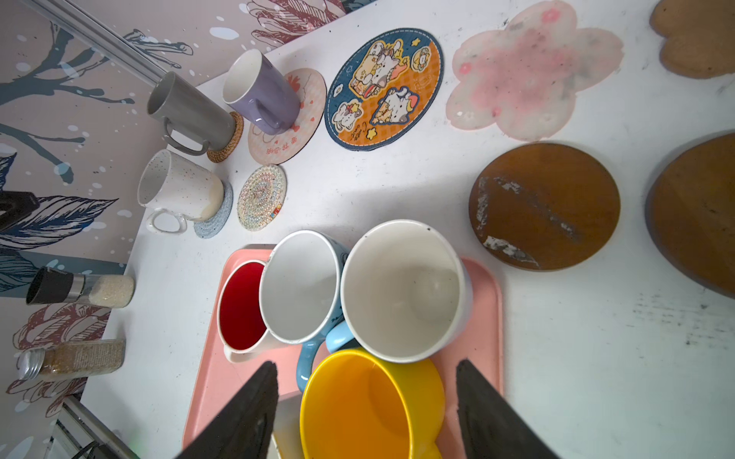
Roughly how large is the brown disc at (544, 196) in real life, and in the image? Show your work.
Actual size ≈ 10.9 cm
Edge pixels: (544, 142), (544, 270)
Size in pixels = 270 − 142 = 128 px
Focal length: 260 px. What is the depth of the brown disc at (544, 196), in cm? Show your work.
Depth = focal length × actual size ÷ size in pixels = 260 × 10.9 ÷ 128 = 22.1 cm
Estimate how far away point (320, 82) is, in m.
0.428
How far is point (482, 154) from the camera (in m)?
0.270
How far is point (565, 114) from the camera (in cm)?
24.2
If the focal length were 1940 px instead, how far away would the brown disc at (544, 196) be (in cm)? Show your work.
Depth = focal length × actual size ÷ size in pixels = 1940 × 10.9 ÷ 128 = 165.2 cm
